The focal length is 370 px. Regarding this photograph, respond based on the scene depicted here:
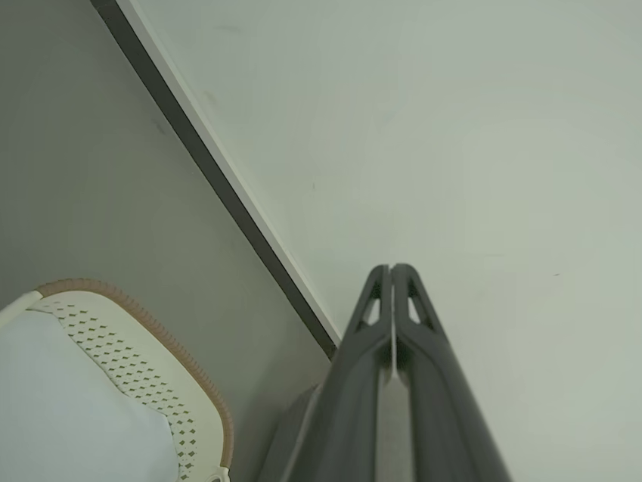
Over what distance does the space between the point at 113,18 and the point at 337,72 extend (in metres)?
0.365

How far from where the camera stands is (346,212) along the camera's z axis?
72.5cm

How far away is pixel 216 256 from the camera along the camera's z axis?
74.2 centimetres

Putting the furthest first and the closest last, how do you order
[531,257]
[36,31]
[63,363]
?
[531,257]
[36,31]
[63,363]

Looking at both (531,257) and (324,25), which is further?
(531,257)

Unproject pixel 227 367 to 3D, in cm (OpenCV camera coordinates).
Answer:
(-16.5, 22.9, 70.0)

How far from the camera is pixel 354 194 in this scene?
69.9 cm

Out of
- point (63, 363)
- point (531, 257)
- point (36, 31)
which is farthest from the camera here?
point (531, 257)

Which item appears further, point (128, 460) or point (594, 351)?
point (594, 351)

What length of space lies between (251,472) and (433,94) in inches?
28.59

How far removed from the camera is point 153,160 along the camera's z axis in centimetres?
66.9

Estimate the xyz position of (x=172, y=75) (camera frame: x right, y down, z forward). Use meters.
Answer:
(-0.242, -0.274, 0.654)

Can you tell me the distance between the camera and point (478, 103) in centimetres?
54.9

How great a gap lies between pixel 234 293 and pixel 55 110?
0.395 meters

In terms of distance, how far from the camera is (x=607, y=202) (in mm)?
571

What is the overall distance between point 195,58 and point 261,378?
23.39 inches

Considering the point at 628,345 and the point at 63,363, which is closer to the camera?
the point at 63,363

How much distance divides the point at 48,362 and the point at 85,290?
0.109 m

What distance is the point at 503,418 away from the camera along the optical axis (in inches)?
38.12

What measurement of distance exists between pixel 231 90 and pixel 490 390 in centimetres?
92.0

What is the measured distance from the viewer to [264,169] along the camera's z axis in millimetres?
721

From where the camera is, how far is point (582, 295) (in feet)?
2.246

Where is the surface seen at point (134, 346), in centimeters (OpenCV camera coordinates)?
(-20.5, 11.9, 44.4)
